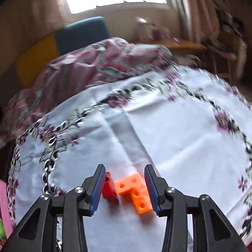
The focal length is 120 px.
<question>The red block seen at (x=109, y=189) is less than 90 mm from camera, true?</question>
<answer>Nope.</answer>
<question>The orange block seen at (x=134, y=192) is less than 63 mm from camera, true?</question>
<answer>Nope.</answer>
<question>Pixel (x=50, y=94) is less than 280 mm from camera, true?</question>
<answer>Nope.</answer>
